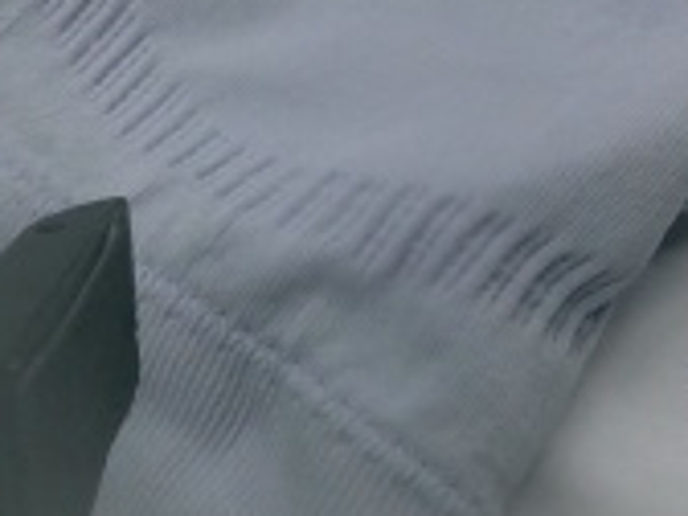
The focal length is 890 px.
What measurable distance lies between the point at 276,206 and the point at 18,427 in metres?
0.076

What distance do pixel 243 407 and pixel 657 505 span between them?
63 mm

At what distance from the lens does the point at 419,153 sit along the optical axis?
0.142 metres

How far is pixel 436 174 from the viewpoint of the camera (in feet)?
0.454

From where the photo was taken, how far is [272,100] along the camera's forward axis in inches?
5.89

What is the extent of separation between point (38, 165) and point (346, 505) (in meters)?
0.070

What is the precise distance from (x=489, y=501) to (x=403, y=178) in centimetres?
4.9

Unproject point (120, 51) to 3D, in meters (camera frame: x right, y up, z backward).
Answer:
(-0.040, 0.037, -0.157)

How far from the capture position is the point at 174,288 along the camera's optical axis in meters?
0.126

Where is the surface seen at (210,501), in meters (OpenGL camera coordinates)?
(-0.019, -0.035, -0.132)

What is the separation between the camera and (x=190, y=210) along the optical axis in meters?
0.136

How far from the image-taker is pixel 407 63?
0.152 metres

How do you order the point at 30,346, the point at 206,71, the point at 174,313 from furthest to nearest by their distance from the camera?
the point at 206,71, the point at 174,313, the point at 30,346

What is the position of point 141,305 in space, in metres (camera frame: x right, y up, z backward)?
(-0.028, -0.006, -0.125)

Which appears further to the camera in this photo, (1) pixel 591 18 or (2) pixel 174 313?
(1) pixel 591 18

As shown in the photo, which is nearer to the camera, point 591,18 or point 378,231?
point 378,231

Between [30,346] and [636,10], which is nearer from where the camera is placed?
[30,346]

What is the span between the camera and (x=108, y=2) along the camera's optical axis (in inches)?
6.30

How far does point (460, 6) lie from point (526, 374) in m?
0.070

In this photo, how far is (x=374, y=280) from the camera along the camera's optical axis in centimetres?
13.2

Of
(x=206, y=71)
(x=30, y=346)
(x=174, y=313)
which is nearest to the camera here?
(x=30, y=346)

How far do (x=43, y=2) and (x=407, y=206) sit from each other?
79mm

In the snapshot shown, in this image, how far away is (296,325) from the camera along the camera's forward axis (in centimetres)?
13.3
